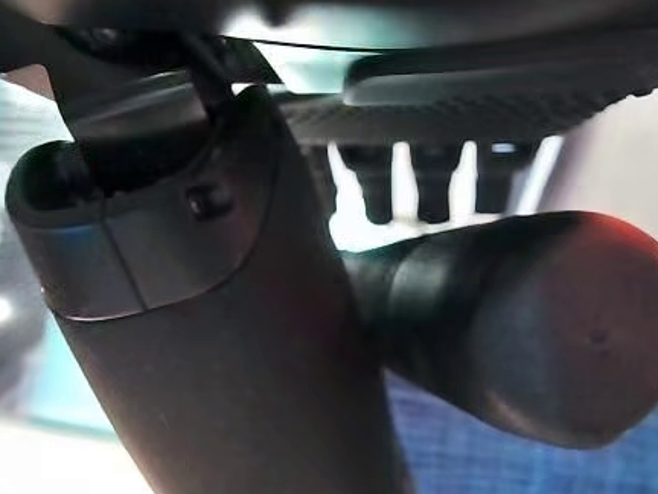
**Question:** Distance, the surface at column 646, row 372 to the surface at column 242, row 5 (mm)? A rough figure will do. Tell me briefly.
**Answer:** Roughly 67 millimeters in a straight line.

**Question:** Based on this photo, what's the distance between the surface at column 241, row 423 and the surface at column 509, row 90 (mm)? A rough figure will do. Answer in a sentence.
**Answer:** I get 60 millimeters.

**Question:** Range to the surface at column 130, row 421 (mm)? A rough figure will do. Tell me briefly.
**Answer:** 65 millimeters from the camera.

**Question:** If I'm looking through this camera, how far away is the surface at column 241, row 423 (mm)? A rough figure will do. Tell me briefly.
**Answer:** Around 64 millimeters.

**Question:** Please report the distance between the lens and the surface at column 262, row 75. I need it in mm. A rough figure will do. Tell me briefly.
**Answer:** About 66 millimeters.

